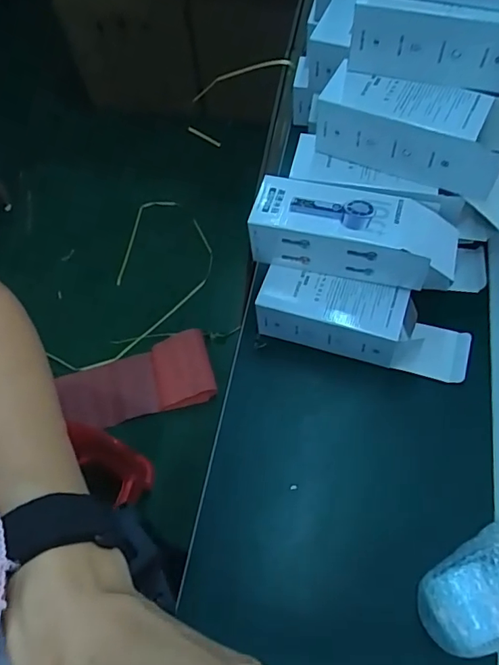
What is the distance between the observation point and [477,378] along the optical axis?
0.58m

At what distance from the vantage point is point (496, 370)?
1.922ft

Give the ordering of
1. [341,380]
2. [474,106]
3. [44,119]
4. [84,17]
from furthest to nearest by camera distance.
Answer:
[44,119], [84,17], [341,380], [474,106]

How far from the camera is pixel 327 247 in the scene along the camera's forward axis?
54.7cm

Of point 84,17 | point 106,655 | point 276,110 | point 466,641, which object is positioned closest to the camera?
point 106,655

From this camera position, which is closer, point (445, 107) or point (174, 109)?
point (445, 107)

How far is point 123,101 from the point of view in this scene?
6.548 feet

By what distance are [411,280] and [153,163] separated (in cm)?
178.7

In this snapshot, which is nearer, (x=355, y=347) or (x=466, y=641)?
(x=466, y=641)

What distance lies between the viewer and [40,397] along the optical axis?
0.903ft

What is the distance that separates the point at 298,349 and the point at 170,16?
1.47 m

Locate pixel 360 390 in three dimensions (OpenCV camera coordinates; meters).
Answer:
(0.133, 0.070, 0.618)

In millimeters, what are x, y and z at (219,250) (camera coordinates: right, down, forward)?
(-97, -266, 1665)

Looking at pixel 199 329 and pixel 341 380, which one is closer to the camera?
pixel 341 380

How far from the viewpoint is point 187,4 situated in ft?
5.15

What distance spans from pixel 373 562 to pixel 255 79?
1416mm

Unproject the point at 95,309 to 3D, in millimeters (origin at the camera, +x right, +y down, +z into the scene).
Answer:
(-439, -65, 1468)

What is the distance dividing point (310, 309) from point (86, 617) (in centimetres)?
43.1

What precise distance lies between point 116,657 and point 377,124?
1.650 feet

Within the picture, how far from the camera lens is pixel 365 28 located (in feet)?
1.65

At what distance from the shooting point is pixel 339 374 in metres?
0.63

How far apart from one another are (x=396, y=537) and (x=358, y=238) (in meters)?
0.34

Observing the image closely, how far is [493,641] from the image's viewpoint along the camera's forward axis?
0.42 metres
